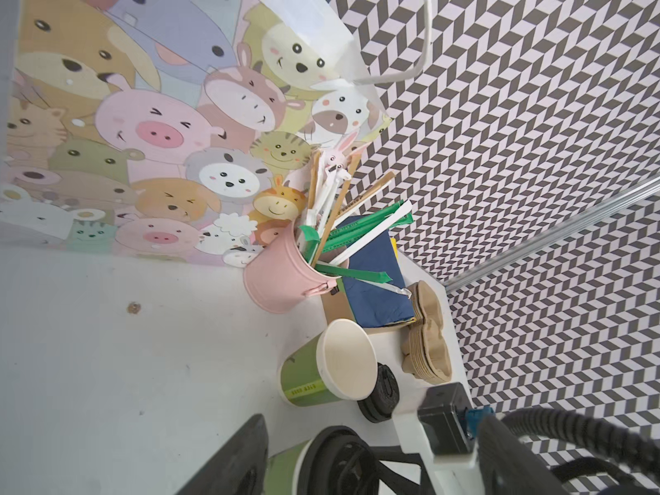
Q1. Identify whether the green paper cup at x=330, y=372 is left or right of the gripper in the image.
A1. Left.

Q2. Is the pink bucket at x=280, y=281 located on the left relative to the gripper in this image?
A2. Yes.

Q3. Is the green paper cup at x=330, y=372 still farther away than 30 cm along the line the tool tip is pointing?
A3. No.

